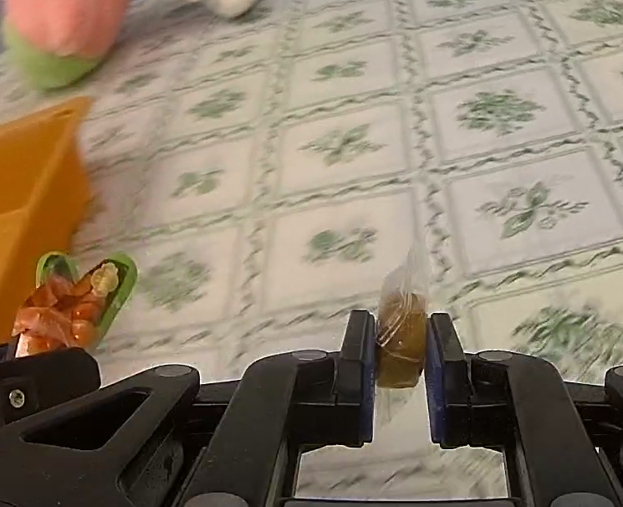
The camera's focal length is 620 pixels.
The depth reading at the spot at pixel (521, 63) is 39.2 centimeters.
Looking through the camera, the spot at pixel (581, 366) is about 23.5 centimeters away.
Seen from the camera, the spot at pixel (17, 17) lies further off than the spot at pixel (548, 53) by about 17.8 centimeters.
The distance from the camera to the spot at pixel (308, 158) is 39.6 centimeters.
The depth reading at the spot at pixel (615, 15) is 39.3 centimeters.
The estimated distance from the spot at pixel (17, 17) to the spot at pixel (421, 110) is 44.6 centimeters.
